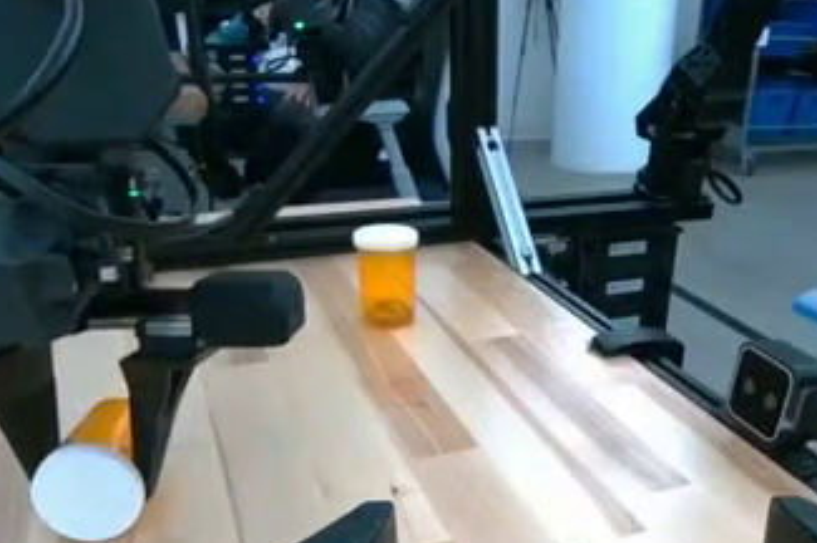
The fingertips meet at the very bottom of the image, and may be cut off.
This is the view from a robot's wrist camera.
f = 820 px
Looking down the gripper's axis, the fingertips are behind the white cap at (x=89, y=491) by 22.3 cm.
Lining my fingers up with the white cap at (x=89, y=491) takes a sideways move of 19.9 cm left.
